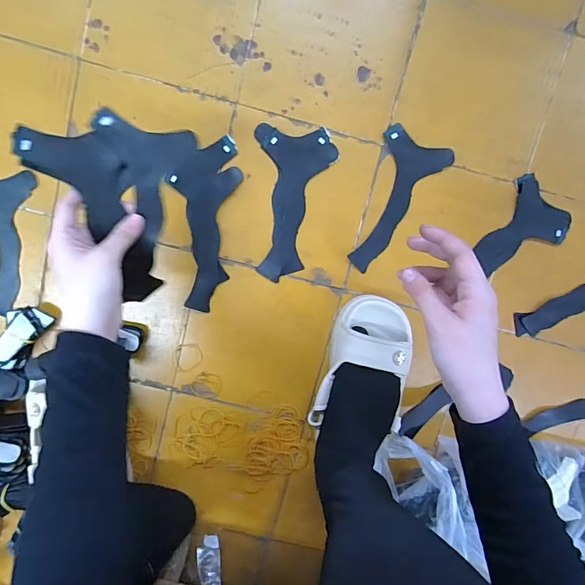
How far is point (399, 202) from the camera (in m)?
0.520
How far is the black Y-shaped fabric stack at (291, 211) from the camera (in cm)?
52.2
